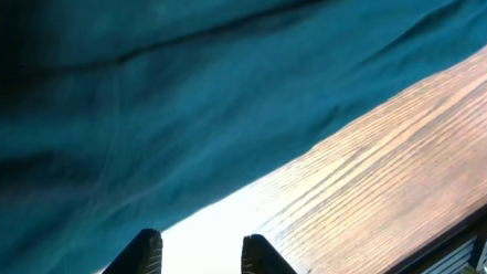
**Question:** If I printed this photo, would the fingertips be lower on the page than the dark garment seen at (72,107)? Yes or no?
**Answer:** Yes.

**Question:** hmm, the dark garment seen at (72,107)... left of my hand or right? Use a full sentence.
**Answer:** In this image, the dark garment sits on the gripper's left.

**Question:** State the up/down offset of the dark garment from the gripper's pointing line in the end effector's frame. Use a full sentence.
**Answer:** In tool coordinates, the vertical delta from the gripper's pointing axis to the dark garment is 1.8 cm up.

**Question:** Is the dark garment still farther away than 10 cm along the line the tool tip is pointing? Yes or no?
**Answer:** No

